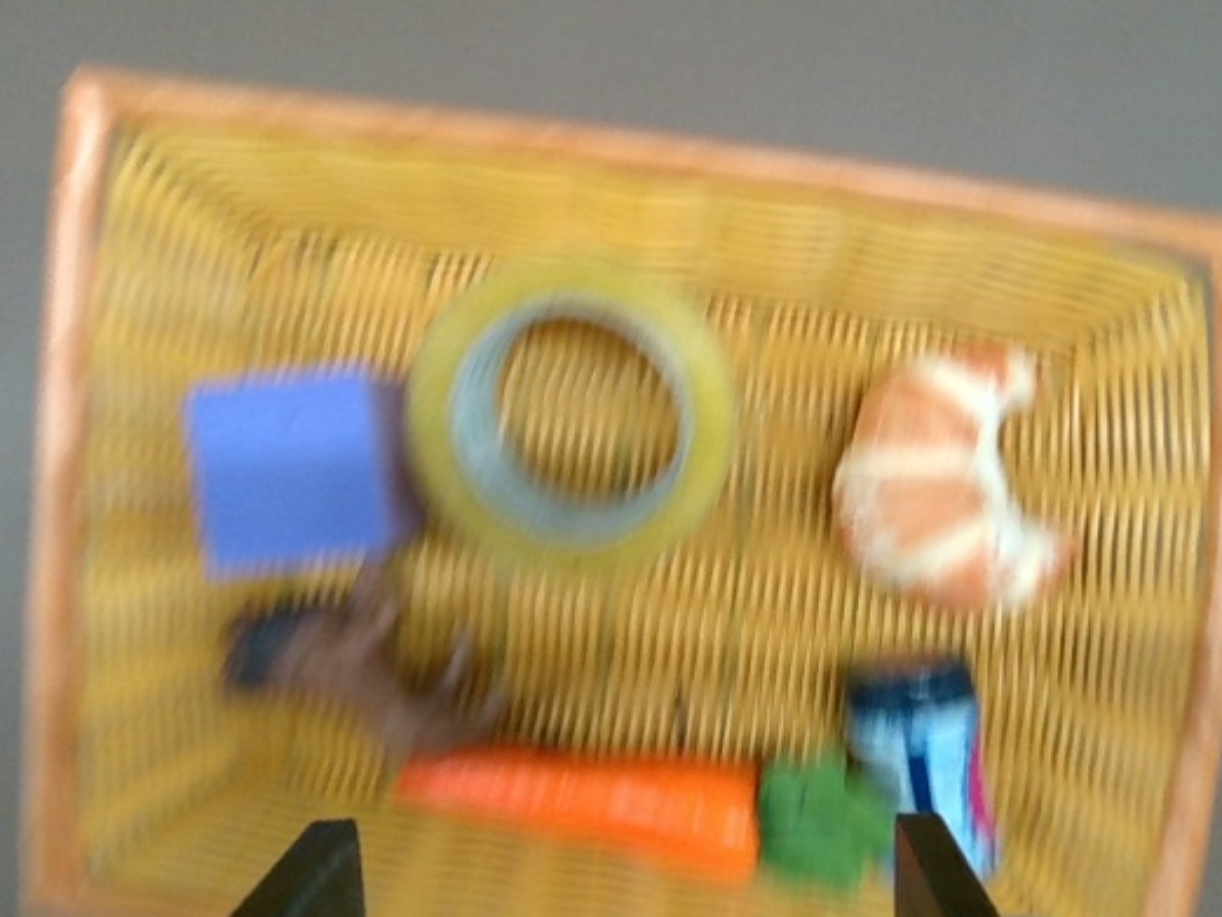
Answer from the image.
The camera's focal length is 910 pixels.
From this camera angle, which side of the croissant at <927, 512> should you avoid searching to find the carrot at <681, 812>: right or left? Right
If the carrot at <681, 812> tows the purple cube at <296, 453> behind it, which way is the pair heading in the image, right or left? Right
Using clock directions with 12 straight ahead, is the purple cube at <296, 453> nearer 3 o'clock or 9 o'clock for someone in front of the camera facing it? 3 o'clock
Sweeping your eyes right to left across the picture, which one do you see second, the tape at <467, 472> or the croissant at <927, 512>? The tape
